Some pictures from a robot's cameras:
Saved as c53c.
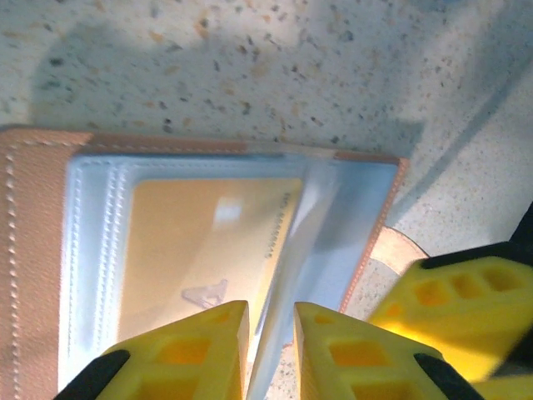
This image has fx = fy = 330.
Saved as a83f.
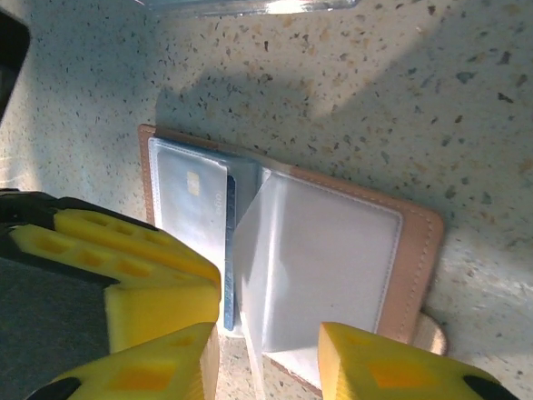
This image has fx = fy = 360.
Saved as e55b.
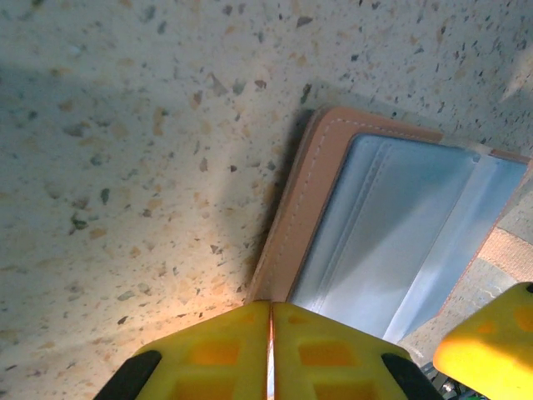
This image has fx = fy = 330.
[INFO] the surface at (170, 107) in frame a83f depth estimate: 18.4 cm
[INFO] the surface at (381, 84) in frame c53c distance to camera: 13.0 cm
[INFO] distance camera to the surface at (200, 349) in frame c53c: 7.0 cm
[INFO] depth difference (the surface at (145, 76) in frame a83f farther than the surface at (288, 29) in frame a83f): 5.9 cm
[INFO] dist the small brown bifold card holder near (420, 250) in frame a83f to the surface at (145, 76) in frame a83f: 15.9 cm
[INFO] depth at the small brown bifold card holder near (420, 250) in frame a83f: 12.3 cm
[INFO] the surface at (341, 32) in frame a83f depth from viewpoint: 11.9 cm
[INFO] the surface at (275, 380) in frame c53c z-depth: 19.6 cm
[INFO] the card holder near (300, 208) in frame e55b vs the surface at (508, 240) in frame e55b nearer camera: the card holder near (300, 208) in frame e55b
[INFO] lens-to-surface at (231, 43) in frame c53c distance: 8.3 cm
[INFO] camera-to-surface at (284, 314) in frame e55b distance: 7.9 cm
